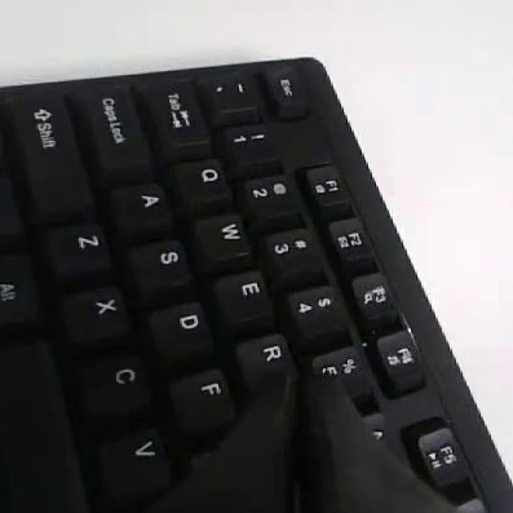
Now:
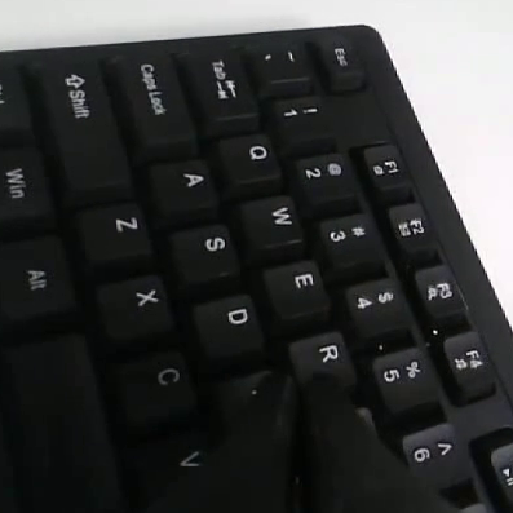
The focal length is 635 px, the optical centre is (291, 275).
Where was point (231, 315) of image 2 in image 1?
[183, 321]
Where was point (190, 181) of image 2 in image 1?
[147, 202]
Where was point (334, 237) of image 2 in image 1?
[278, 249]
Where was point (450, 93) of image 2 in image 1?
[393, 117]
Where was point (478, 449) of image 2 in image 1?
[408, 435]
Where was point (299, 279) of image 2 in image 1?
[245, 288]
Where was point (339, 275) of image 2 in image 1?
[282, 284]
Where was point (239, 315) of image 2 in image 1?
[191, 321]
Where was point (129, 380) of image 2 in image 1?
[90, 379]
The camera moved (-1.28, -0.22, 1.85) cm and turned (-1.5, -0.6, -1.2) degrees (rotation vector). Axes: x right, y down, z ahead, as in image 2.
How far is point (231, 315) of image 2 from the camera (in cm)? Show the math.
Match in image 1: (183, 321)
Lens distortion: small
Without the rotation = (183, 321) rotated by (1.5, 0.6, 1.2) degrees = (189, 302)
Shift in x = 189 − 231 = -42 px
Pixels from centre = 189 − 291 = -102 px
Depth = (focal length × move right − pixels from centre × move ahead) / shift = (635 × (-1.28) − (-102) × 1.85) / (-42) = (-812.8 − (-188.7)) / (-42) = -624.1 / (-42) = 14.9 cm
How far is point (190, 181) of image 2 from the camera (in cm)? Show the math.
Match in image 1: (147, 202)
Lens distortion: small
Without the rotation = (147, 202) rotated by (1.5, 0.6, 1.2) degrees = (155, 182)
Shift in x = 155 − 190 = -35 px
Pixels from centre = 155 − 291 = -136 px
Depth = (focal length × move right − pixels from centre × move ahead) / shift = (635 × (-1.28) − (-136) × 1.85) / (-35) = (-812.8 − (-251.6)) / (-35) = -561.2 / (-35) = 16.0 cm
